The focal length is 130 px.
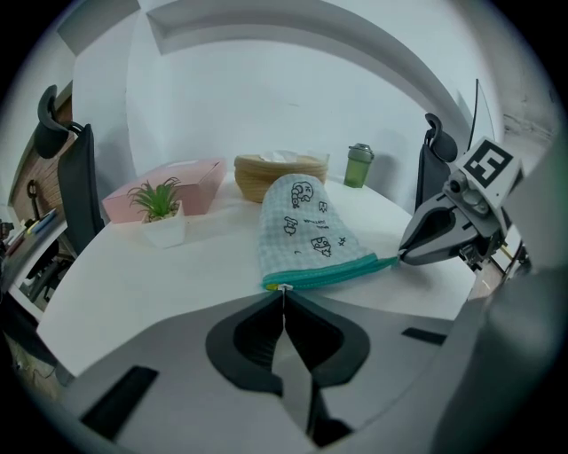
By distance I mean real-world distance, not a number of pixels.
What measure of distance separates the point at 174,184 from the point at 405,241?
0.371 metres

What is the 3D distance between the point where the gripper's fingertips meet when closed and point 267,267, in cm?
3.4

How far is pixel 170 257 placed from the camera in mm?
138

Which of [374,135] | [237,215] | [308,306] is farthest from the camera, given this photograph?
[374,135]

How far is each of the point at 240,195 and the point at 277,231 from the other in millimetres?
200

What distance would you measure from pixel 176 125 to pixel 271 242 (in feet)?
2.175

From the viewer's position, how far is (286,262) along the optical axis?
0.451 ft

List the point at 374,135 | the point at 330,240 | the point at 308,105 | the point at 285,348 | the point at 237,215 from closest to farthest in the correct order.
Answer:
the point at 285,348 → the point at 330,240 → the point at 237,215 → the point at 308,105 → the point at 374,135

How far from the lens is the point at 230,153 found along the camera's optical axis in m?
0.512

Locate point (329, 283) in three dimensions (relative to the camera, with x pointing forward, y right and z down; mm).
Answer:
(130, 48, 61)

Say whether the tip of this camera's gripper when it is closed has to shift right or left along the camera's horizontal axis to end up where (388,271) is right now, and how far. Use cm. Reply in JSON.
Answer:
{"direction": "right", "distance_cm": 13.1}

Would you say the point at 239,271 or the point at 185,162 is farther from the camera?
the point at 185,162

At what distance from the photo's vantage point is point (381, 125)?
513mm

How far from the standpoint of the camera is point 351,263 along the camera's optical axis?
0.138 meters

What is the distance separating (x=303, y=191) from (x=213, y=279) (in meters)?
0.159

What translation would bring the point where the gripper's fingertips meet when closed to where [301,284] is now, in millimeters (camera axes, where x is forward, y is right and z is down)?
(16, 10, 5)

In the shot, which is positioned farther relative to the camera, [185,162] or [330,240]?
[185,162]

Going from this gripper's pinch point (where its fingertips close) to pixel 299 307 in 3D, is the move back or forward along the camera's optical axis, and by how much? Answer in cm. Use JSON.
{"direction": "back", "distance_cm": 3.2}

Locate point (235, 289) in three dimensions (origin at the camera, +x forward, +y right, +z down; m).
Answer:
(0.119, -0.047, 0.063)

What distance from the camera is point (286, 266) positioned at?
134 millimetres

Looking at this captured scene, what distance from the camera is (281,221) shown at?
161 millimetres

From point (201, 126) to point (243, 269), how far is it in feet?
1.999

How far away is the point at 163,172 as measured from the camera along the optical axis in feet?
0.847

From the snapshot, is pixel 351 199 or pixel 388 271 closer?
pixel 388 271

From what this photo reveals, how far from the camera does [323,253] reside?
0.150m

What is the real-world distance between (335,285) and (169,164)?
0.557 m

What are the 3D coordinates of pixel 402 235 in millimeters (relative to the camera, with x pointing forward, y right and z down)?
(222, 245, 21)
